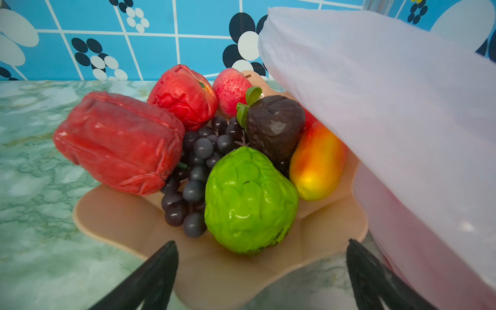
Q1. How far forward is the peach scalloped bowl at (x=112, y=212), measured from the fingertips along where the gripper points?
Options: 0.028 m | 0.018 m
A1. 0.028 m

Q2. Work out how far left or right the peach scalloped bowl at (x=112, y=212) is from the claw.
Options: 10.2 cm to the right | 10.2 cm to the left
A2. 10.2 cm to the left

